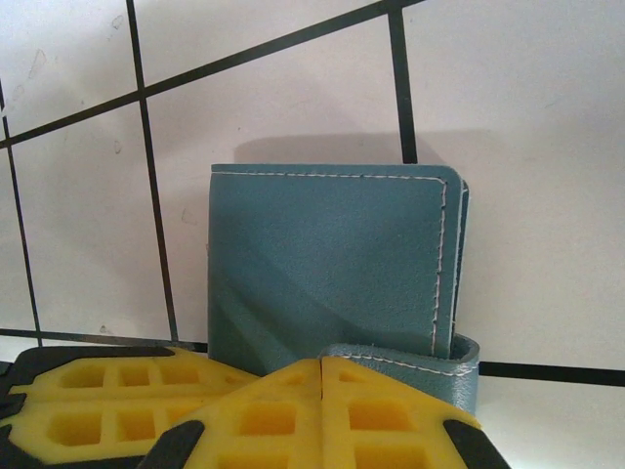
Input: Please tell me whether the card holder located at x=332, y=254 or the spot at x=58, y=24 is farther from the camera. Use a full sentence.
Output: Between the card holder located at x=332, y=254 and the spot at x=58, y=24, the object deeper in the scene is the spot at x=58, y=24.
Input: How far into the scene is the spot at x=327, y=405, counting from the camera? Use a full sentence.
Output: Looking through the camera, the spot at x=327, y=405 is about 3 in away.
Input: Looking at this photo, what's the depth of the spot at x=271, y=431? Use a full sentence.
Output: From where the picture was taken, the spot at x=271, y=431 is about 3 in away.
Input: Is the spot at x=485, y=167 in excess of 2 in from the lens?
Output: Yes
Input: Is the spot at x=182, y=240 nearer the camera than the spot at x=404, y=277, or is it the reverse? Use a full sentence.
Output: Between the spot at x=404, y=277 and the spot at x=182, y=240, the nearer to the camera turns out to be the spot at x=404, y=277.
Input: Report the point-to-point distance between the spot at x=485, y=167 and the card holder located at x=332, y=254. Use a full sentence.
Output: The direct distance between the spot at x=485, y=167 and the card holder located at x=332, y=254 works out to 2 in.
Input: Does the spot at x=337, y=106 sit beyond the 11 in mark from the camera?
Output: No
